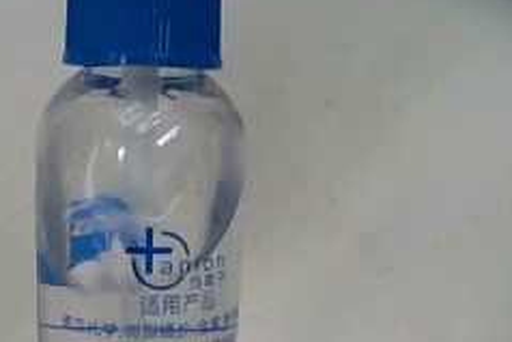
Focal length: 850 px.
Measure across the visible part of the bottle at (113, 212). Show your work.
Physical span ≈ 3.0 cm
Endpoints: (37, 212), (235, 212)
Span in pixels = 235 - 37 = 198 px
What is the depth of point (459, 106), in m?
0.387
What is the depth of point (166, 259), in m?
0.121
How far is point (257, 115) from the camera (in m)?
0.375
